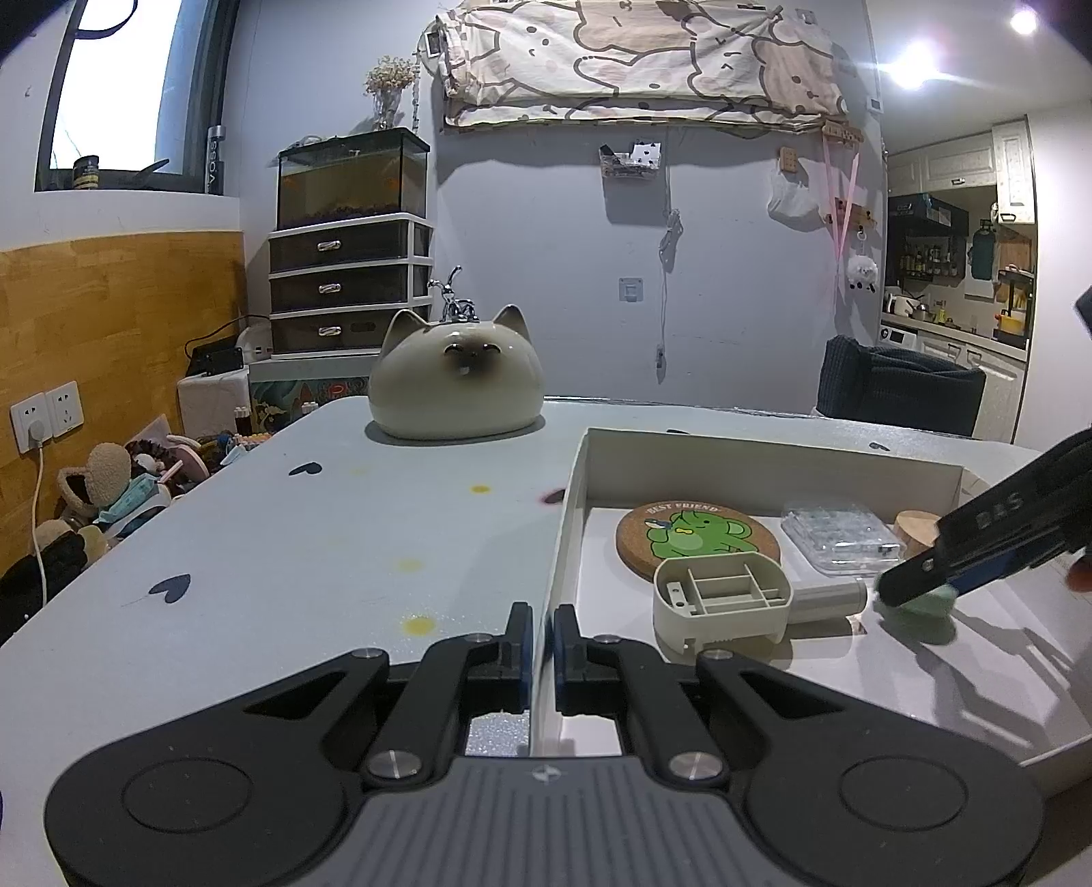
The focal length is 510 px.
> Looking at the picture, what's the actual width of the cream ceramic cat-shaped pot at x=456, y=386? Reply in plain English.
My estimate is 0.168 m.
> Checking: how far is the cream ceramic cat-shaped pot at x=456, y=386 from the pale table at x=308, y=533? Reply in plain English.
About 0.206 m apart.
